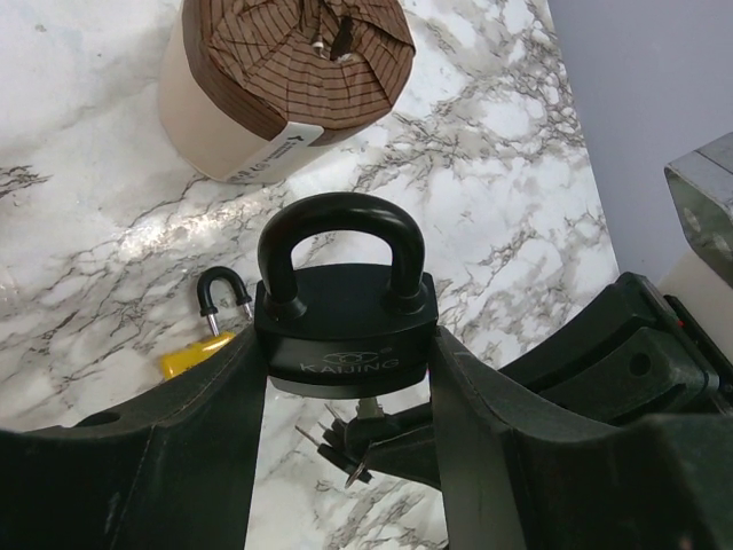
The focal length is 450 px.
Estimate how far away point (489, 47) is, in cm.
46.0
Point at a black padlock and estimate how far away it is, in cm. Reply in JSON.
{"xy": [345, 316], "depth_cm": 12.8}
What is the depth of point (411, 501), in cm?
37.0
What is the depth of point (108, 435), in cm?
6.1
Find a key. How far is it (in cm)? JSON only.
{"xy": [373, 410], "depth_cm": 18.3}
